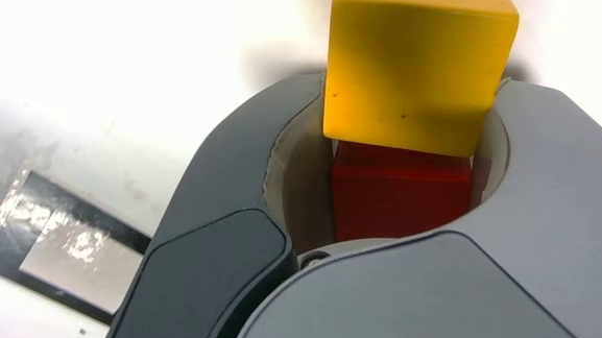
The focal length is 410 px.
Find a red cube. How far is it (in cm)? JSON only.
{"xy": [392, 193], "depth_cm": 11.3}
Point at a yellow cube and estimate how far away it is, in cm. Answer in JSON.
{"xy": [423, 31], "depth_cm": 8.9}
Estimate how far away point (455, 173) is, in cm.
11.0
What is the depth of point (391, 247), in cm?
6.1
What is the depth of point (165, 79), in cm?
15.8
